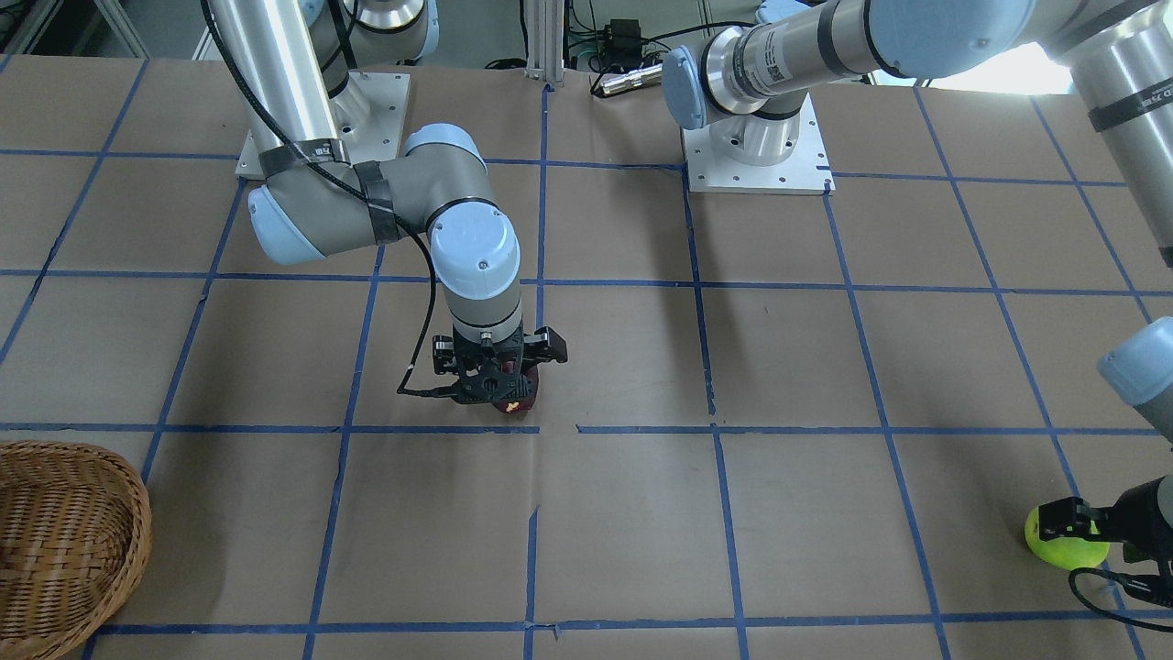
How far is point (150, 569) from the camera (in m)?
0.739
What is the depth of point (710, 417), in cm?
87.2
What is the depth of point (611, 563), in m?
0.771
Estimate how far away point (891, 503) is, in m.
0.827
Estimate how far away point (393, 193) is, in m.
0.600
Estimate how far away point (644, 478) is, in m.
0.829
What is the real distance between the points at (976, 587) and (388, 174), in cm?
82.2
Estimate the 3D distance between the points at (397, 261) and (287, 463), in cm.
33.6
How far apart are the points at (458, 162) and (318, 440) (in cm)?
43.5
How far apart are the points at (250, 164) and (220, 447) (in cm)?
48.1
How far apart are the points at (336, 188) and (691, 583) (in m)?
0.587
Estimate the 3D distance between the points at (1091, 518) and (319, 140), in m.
0.864
